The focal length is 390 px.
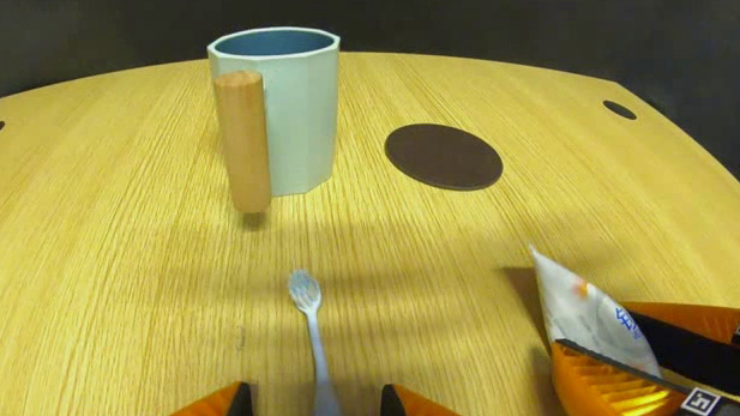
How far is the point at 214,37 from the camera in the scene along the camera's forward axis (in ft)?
1.343

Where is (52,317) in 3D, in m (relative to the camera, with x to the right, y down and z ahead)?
(-0.163, 0.063, 0.141)

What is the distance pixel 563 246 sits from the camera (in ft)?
0.717

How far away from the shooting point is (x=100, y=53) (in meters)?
0.374

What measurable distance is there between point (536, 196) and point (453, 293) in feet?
0.390

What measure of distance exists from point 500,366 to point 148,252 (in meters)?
0.193

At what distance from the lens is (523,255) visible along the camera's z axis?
210mm

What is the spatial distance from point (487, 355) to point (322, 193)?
0.143m

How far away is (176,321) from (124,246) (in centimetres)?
6.9

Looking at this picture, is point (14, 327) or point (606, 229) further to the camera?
point (606, 229)

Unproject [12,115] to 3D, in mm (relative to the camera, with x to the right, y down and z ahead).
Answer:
(-444, -149, 315)

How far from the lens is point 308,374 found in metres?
0.144

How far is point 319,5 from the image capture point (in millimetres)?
409

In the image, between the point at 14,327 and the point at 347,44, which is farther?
the point at 347,44

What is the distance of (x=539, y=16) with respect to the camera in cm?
45.0

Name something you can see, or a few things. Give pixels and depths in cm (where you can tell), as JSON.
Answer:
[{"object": "toothbrush", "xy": [326, 414]}, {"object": "dark round coaster", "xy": [443, 156], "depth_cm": 27.6}, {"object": "toothpaste tube", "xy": [582, 313]}, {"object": "pale blue cup", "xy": [289, 104]}, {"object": "wooden handle", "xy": [242, 142]}, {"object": "wooden desk", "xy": [19, 269], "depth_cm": 15.8}]

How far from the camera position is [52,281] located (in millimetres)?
157

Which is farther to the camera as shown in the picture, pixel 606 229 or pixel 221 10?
pixel 221 10
